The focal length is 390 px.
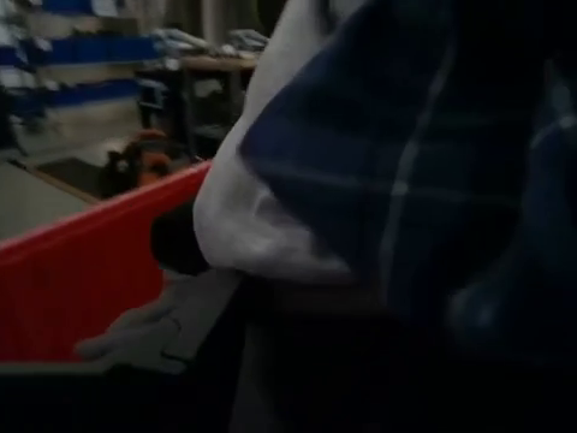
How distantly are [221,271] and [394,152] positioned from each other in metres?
0.051

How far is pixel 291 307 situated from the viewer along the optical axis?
93 mm

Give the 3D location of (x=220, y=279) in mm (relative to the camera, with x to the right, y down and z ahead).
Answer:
(-16, 15, 91)

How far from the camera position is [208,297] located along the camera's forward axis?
8.2cm

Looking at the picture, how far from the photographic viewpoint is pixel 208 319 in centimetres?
7.2

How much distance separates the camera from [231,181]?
0.095 metres

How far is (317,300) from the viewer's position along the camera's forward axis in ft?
0.300

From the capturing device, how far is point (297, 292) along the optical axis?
92 mm

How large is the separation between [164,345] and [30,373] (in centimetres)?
2.8

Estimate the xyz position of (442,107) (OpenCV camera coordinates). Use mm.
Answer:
(27, -19, 69)

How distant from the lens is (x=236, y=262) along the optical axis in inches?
3.68

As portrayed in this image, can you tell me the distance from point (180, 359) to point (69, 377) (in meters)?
0.025

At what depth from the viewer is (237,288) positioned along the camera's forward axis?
0.288 ft

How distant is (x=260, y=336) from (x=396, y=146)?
0.184 ft

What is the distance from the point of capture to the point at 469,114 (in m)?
0.067

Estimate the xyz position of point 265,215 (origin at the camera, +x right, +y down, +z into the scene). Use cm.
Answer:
(-0.6, 0.0, 9.1)
